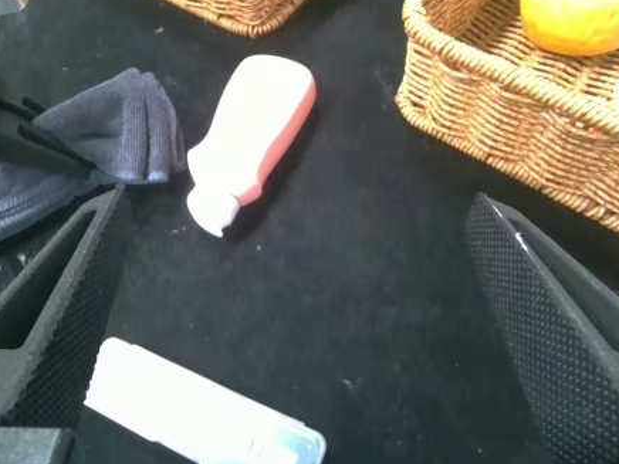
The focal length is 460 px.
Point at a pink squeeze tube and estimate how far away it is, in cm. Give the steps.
Pixel: (264, 105)
Opposite edges: (197, 222), (289, 60)
Span in pixels = sqrt((289 - 197)^2 + (222 - 60)^2) = 186 px
Actual span ≈ 11.4 cm
Depth = focal length * actual span / span in pixels = 460 * 11.4 / 186 = 28.2 cm
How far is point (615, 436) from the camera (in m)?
0.066
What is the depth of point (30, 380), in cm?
7.5
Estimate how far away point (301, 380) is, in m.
0.229
